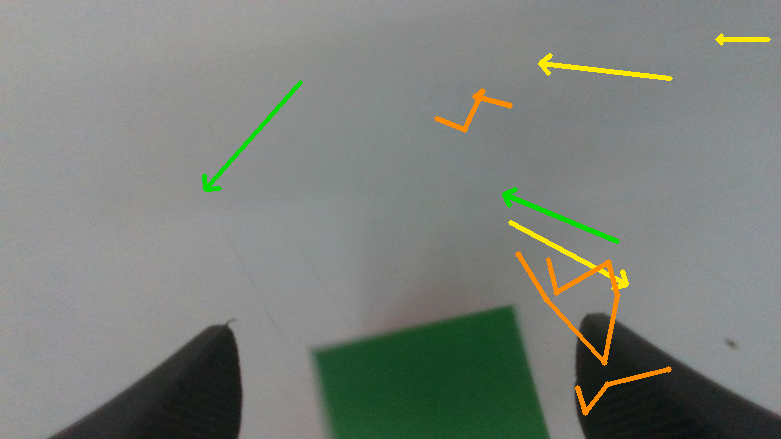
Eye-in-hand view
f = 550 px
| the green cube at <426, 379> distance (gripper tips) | 18 millimetres |
